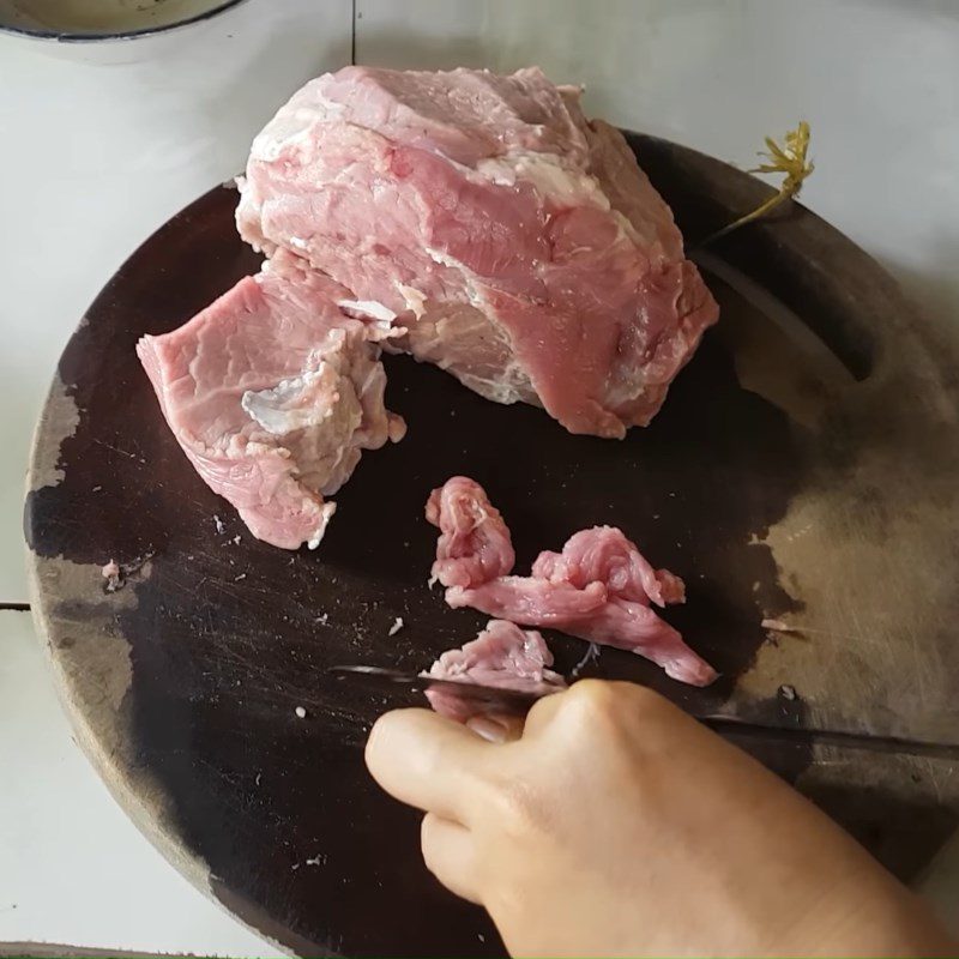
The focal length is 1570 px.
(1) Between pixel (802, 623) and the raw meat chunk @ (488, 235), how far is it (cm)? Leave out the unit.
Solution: 19.5
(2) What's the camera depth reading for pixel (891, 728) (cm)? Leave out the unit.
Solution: 60.1
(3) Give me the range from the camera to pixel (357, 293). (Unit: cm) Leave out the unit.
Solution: 62.7
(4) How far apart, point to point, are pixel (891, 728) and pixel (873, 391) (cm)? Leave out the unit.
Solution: 14.3
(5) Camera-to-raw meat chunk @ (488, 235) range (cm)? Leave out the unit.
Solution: 59.1
